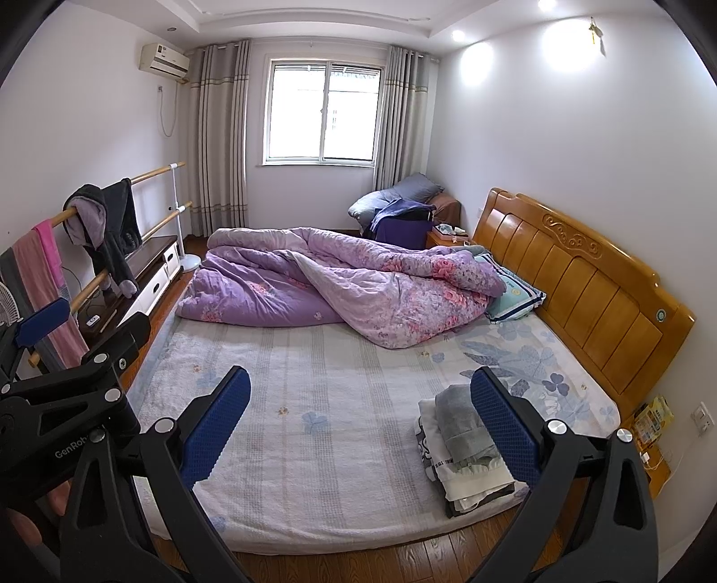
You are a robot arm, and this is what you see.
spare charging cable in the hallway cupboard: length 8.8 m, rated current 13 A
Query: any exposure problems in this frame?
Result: Yes, the window and the spots lit by the ceiling lights on the right wall are blown out.
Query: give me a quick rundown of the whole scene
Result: It's a bedroom with a large bed, a bunched-up floral duvet across its far side and a small stack of folded fabric near the front edge. A window with curtains and a wall-mounted air conditioner are at the back, and clothes hang on a wooden rail on the left. Black gripper fingers reach in from the bottom of the frame.
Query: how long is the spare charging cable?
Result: The spare charging cable is 8.8 m long.
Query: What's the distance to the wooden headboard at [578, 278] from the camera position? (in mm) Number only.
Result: 1151
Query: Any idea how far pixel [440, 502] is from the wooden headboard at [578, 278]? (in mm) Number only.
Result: 1300
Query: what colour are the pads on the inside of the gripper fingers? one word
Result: Blue
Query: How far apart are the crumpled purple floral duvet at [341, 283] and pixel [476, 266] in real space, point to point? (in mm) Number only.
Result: 671
